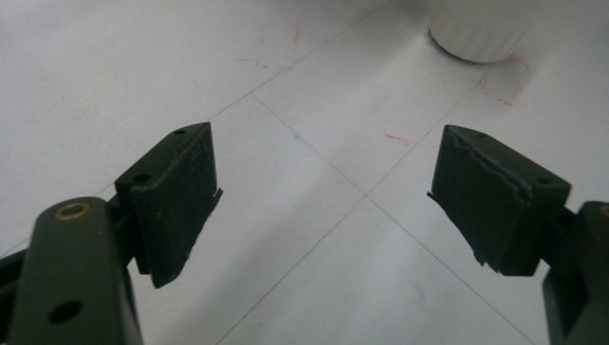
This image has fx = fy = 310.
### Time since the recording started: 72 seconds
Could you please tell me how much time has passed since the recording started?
72 seconds

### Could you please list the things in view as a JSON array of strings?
["two dark gripper fingers", "white surface", "thin dark drawn lines", "small red marks", "white ridged object resembling a cup"]

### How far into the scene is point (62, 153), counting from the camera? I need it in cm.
16.1 centimetres.

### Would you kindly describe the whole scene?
Two dark gripper fingers are held open over a pale surface marked with thin crossing lines and small reddish strokes. The bottom of a white, ridged, cup-like object is visible near the top right. Nothing is held between the fingers.

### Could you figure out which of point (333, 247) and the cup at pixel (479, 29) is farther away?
The cup at pixel (479, 29).

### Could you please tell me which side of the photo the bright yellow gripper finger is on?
Neither; both fingers are dark, not yellow.

